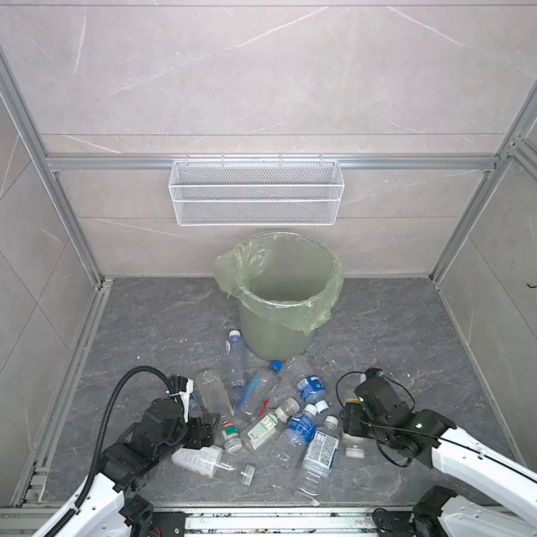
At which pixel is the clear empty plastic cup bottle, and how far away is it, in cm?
(214, 389), 96.1 cm
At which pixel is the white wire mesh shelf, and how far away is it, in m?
(218, 197), 0.952 m
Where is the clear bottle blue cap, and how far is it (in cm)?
(260, 384), 95.7 cm
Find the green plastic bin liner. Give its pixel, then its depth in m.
(283, 274), 0.981 m
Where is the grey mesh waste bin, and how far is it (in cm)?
(272, 339), 97.1 cm
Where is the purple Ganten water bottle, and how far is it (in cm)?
(236, 351), 102.8 cm
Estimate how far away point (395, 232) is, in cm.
112.9
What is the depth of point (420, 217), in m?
1.090
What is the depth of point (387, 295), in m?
1.186
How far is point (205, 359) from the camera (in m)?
1.027
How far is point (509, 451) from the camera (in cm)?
91.3
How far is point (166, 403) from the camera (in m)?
0.644
